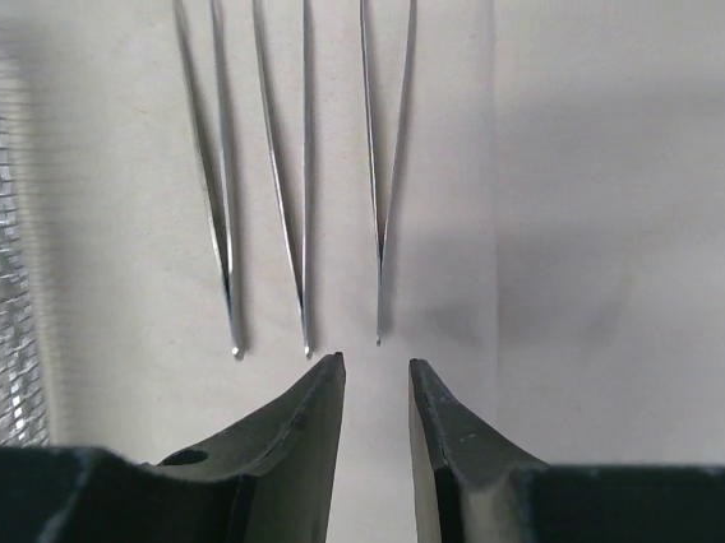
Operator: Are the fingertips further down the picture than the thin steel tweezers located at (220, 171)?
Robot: Yes.
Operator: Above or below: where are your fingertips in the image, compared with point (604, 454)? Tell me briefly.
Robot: In the image, the fingertips are above point (604, 454).
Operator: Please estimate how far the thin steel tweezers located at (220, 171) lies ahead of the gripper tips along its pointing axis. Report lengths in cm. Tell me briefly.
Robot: 7.0 centimetres ahead.
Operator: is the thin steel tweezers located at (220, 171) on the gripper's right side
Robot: No.
